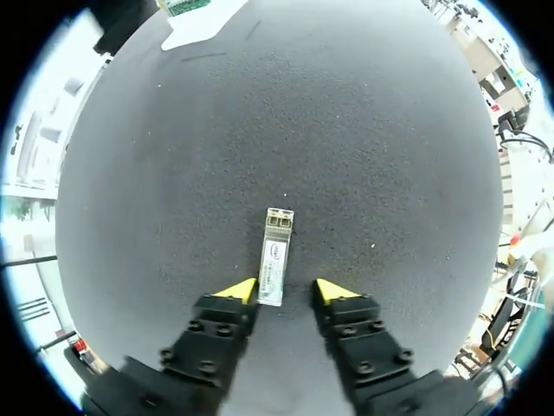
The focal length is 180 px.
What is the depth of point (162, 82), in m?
0.113
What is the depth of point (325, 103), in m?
0.105
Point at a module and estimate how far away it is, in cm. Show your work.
Location: (275, 257)
Edges: (262, 255), (287, 258)
Span in the image = sqrt((287 - 262)**2 + (258 - 255)**2) = 25 px
Real span ~ 1.3 cm
Distance from the camera = focal length * real span / span in the image = 180 * 1.3 / 25 = 9.4 cm
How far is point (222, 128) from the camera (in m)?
0.107
